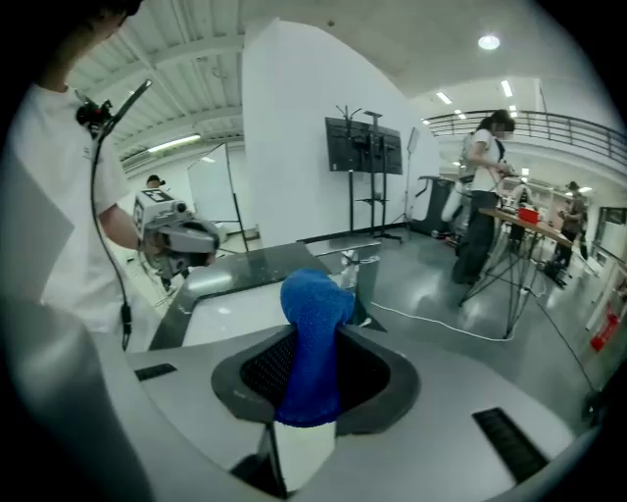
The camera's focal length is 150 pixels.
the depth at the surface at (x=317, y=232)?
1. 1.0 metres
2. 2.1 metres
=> 2.
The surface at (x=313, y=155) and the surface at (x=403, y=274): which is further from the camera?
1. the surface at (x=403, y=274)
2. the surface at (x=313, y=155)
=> 2.
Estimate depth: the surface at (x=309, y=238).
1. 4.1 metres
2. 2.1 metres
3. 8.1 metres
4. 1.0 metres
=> 2.
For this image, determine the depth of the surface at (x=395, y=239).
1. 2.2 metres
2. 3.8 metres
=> 1.
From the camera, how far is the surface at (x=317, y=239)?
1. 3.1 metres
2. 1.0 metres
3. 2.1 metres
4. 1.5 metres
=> 3.
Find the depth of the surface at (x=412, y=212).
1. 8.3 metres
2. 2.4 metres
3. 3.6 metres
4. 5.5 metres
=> 2.
